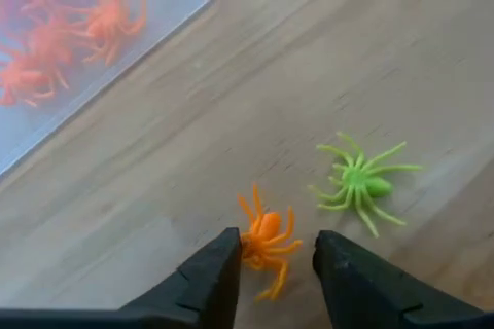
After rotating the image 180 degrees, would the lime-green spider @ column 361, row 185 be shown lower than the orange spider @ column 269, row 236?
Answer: yes
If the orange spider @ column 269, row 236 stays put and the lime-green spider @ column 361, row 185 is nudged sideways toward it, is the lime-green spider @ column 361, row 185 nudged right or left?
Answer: left
